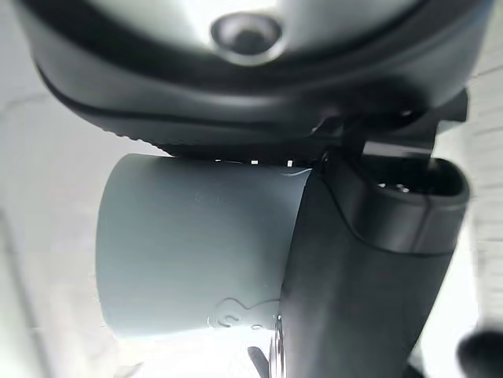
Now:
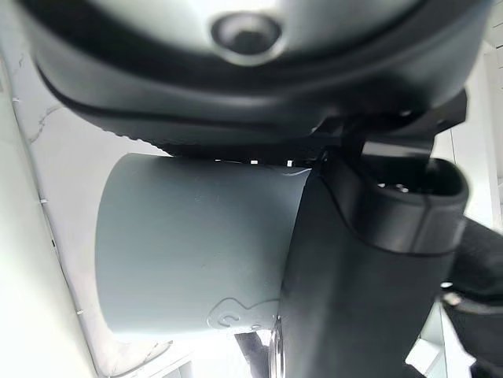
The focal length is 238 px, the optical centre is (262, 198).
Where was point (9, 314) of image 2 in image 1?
out of view
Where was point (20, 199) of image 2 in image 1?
out of view
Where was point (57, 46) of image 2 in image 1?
on the gripper
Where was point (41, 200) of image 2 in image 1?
out of view
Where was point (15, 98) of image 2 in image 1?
out of view
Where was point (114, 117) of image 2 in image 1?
on the gripper
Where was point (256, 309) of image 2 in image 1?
moved
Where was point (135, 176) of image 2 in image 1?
moved
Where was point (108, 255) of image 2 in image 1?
moved
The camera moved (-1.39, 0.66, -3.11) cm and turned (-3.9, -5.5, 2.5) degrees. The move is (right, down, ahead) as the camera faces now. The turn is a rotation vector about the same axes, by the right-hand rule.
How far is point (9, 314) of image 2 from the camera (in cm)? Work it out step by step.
In image 1: out of view, so can't triangulate
Depth ≈ 35.0 cm
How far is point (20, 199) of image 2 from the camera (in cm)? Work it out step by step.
In image 1: out of view, so can't triangulate
Depth ≈ 43.2 cm
